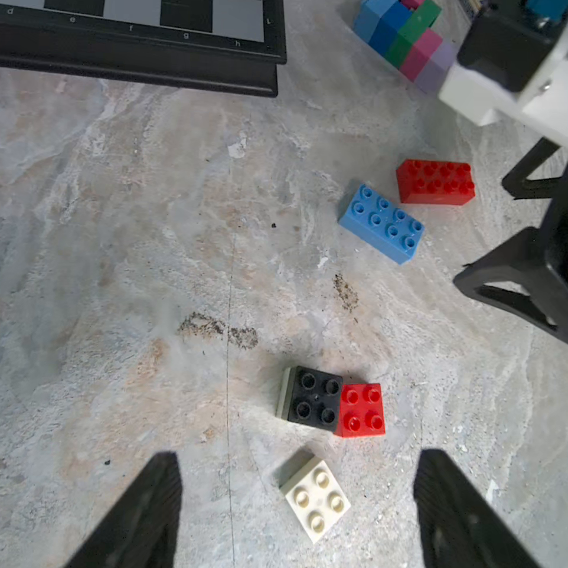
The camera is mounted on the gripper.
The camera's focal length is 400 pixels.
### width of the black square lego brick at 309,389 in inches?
1.5 inches.

